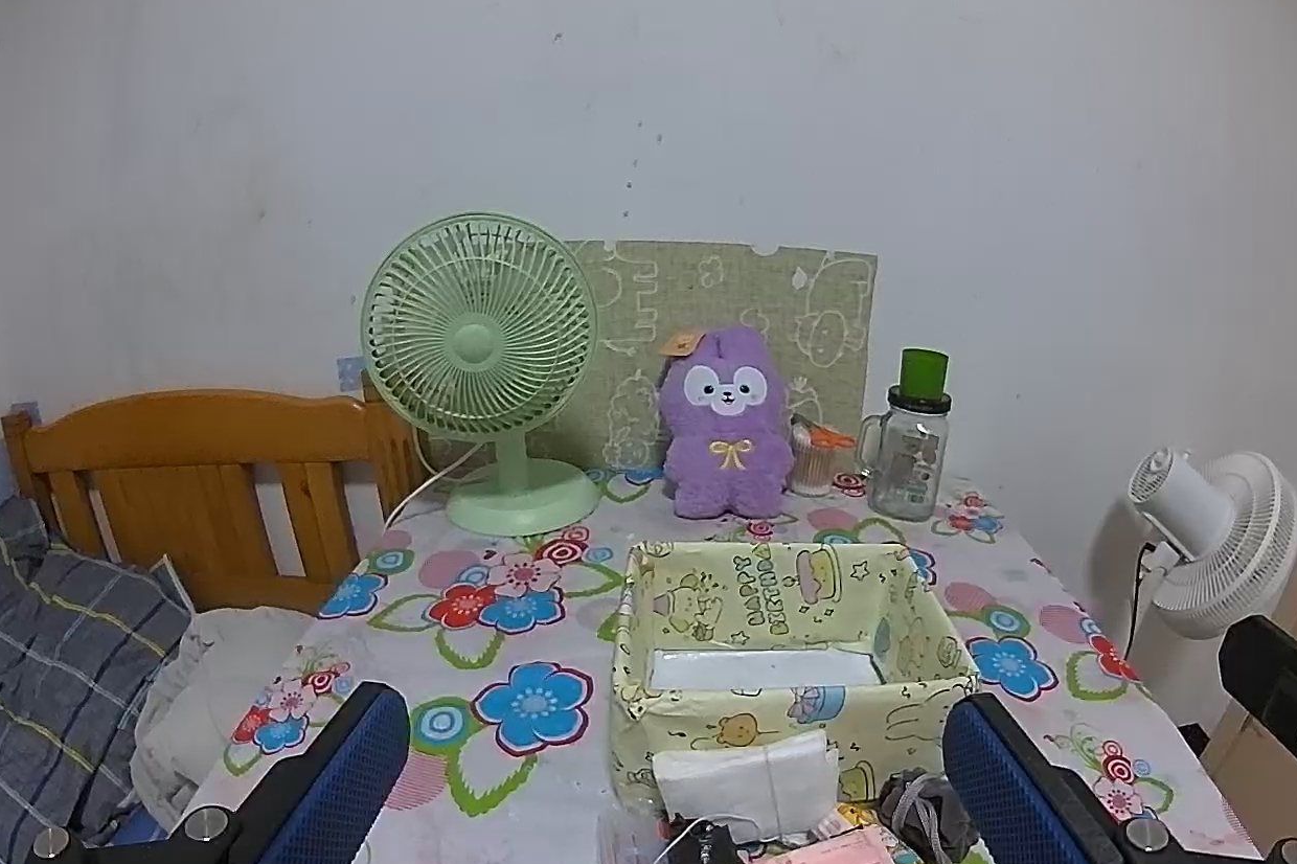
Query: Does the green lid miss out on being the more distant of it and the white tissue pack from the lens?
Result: No.
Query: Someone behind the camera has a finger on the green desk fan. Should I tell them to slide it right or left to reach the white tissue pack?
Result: Right.
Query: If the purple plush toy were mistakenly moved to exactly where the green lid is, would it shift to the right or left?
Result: Right.
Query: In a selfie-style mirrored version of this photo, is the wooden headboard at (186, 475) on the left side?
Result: No.
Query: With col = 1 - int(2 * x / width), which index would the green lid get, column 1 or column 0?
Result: Column 0.
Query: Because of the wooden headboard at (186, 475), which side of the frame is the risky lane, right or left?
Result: Left.
